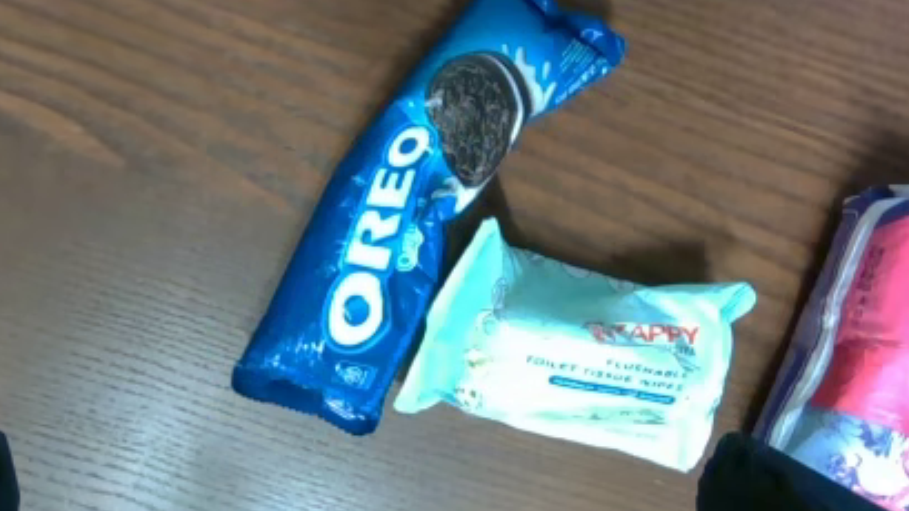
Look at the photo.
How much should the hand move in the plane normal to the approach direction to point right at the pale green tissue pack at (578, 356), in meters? right 0.081m and down 0.088m
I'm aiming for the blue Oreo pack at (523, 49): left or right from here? right
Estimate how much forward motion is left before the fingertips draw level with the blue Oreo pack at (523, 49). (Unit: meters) 0.191m
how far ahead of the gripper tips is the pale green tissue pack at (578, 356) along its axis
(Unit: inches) 5.6in
